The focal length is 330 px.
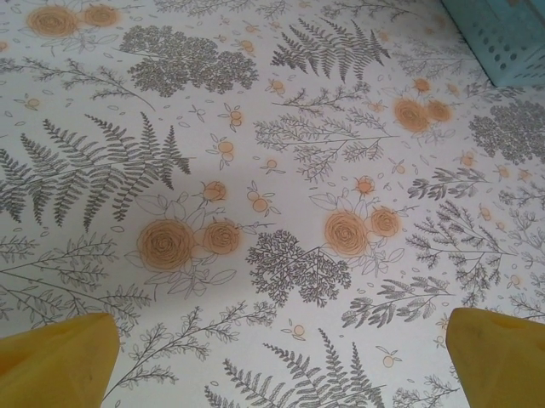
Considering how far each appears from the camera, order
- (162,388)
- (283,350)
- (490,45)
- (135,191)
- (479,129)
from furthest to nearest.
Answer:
(490,45) → (479,129) → (135,191) → (283,350) → (162,388)

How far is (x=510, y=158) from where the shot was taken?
378mm

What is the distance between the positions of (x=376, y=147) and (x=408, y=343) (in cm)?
18.4

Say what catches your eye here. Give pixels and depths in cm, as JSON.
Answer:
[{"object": "light-blue basket", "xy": [511, 34], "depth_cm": 39.1}]

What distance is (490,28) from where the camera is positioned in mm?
415

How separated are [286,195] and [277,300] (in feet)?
0.293

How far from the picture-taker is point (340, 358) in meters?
0.242

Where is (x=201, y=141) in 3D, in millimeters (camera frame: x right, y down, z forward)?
(-64, -55, 287)

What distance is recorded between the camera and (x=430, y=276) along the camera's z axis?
288 mm

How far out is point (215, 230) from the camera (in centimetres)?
25.8

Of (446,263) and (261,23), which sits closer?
(446,263)

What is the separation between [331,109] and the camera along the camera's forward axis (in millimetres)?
340

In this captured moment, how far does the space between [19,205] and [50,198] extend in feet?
0.064

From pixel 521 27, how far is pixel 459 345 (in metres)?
0.443

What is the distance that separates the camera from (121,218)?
24.4 centimetres

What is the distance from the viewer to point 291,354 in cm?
23.5

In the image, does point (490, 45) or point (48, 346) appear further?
point (490, 45)

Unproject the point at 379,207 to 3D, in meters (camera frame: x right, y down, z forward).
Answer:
(0.095, 0.003, 0.305)
